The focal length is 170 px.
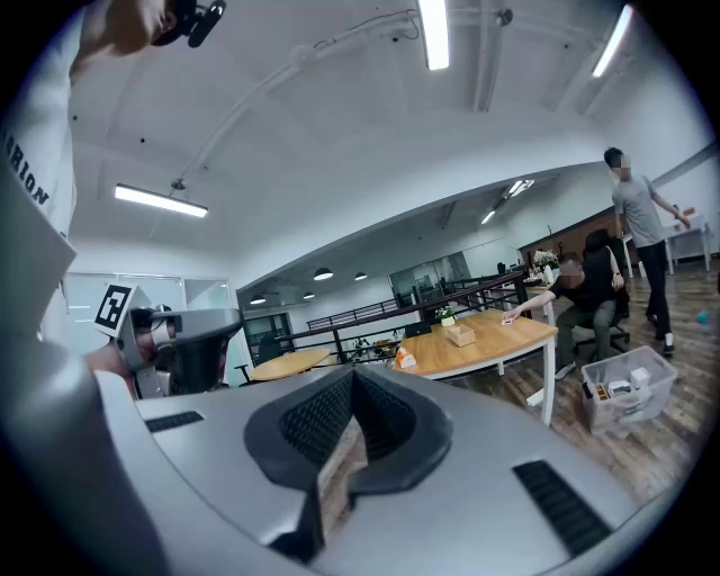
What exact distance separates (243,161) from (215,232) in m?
1.658

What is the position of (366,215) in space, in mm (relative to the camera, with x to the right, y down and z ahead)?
(138, -926, 2224)

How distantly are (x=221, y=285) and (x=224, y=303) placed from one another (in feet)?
1.269

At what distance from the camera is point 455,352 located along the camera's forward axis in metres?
0.909

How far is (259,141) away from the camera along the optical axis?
1.910m

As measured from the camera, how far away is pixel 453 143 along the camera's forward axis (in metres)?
1.799

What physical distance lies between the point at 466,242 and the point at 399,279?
3.210m

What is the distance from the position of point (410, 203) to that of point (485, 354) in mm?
1908

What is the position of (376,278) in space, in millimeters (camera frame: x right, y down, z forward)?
(882, -206, 7363)

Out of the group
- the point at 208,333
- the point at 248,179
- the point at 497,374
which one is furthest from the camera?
the point at 248,179

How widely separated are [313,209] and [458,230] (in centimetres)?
623.0

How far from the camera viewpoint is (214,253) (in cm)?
283.7

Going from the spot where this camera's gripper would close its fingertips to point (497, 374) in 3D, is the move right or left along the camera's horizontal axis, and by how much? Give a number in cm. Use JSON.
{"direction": "right", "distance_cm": 158.3}

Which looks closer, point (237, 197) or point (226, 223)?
point (237, 197)

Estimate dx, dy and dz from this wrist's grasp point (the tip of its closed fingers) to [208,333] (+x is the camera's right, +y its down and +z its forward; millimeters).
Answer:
(-148, 0, 35)

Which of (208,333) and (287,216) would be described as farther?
(287,216)

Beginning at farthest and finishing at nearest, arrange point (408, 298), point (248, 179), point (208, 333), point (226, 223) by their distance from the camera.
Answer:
point (408, 298) → point (226, 223) → point (248, 179) → point (208, 333)

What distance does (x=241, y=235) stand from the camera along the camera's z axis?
3.215 m

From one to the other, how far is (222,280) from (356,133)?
3.665m

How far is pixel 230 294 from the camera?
9.772 feet

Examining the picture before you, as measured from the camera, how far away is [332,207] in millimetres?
2426

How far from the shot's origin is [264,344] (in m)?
2.641

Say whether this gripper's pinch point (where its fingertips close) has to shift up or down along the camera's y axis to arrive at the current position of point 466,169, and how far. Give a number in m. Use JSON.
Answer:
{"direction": "up", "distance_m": 1.552}

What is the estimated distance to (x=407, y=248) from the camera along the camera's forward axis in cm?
694.9

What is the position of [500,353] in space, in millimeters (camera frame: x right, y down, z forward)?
(754, 371, 694)

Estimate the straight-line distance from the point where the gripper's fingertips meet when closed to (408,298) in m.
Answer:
7.437

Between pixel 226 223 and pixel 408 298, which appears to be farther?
pixel 408 298
